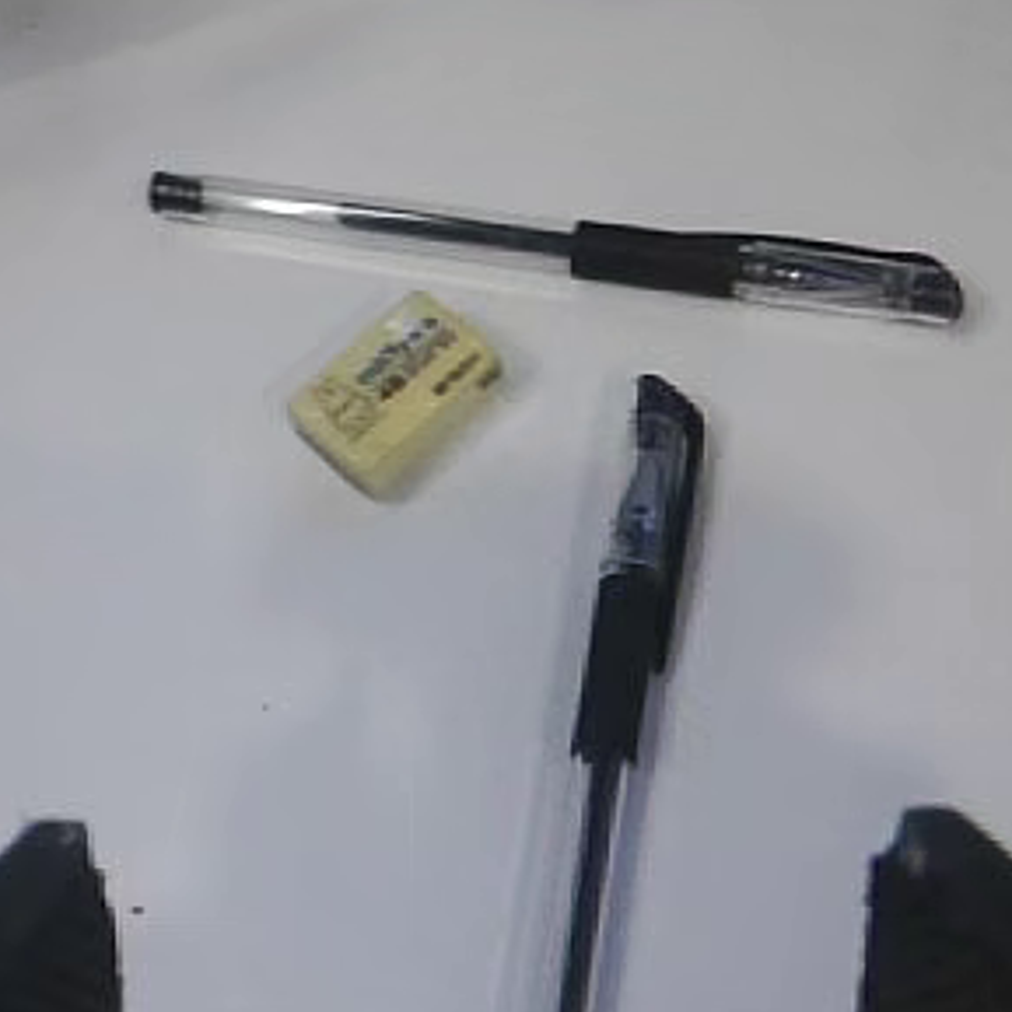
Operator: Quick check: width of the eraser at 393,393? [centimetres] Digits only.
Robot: 2.4
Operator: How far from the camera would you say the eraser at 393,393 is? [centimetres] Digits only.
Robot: 29.2
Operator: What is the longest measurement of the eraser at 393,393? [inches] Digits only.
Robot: 1.4
